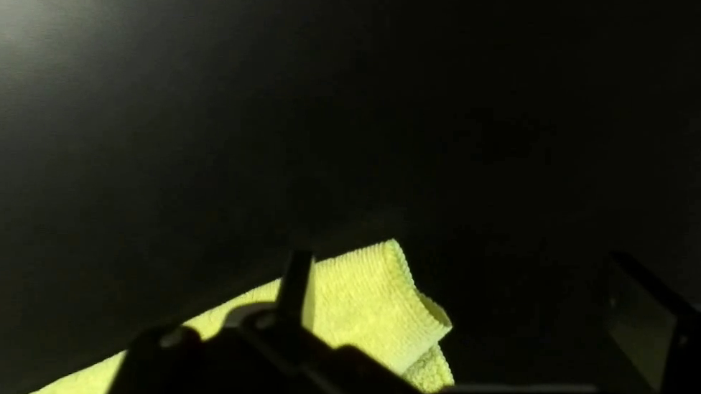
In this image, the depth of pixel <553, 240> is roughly 8.2 inches.
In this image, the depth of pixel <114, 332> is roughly 10.0 inches.
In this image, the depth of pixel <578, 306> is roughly 8.6 inches.
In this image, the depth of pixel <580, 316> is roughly 8.7 inches.
